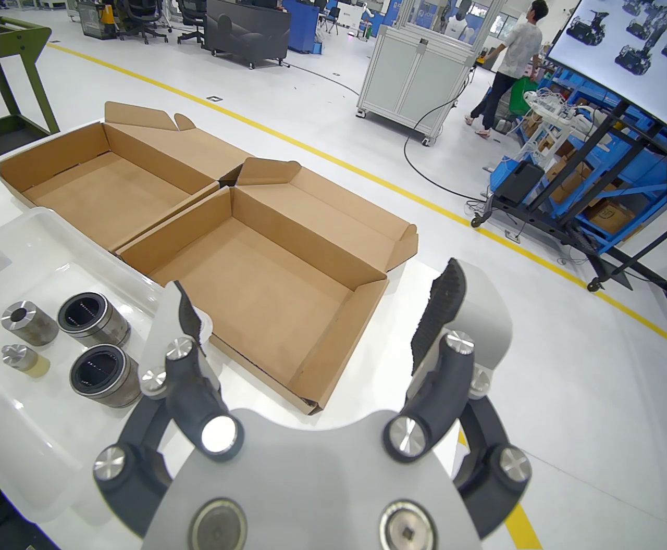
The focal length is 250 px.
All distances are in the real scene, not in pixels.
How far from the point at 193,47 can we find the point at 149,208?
4.442 m

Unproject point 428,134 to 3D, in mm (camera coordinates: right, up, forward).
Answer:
(1093, 1375, 2528)

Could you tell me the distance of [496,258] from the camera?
1648 mm

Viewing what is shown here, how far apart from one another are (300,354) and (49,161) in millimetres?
603

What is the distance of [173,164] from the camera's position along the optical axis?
18.70 inches

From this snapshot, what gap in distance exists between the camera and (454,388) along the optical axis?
0.227 feet

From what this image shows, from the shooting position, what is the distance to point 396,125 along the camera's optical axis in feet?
9.442

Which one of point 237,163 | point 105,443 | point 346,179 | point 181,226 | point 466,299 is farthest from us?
point 346,179

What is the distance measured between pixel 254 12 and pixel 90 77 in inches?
76.63

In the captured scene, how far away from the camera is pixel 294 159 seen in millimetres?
1852

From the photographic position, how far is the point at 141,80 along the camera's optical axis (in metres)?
2.222

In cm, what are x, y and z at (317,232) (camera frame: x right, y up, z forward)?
(-1.2, 5.7, 42.3)

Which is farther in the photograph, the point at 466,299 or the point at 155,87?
the point at 155,87

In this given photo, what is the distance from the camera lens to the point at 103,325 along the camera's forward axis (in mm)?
278

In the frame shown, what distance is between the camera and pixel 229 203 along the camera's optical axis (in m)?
0.470

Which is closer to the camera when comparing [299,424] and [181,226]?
[299,424]

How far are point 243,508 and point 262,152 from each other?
6.605ft

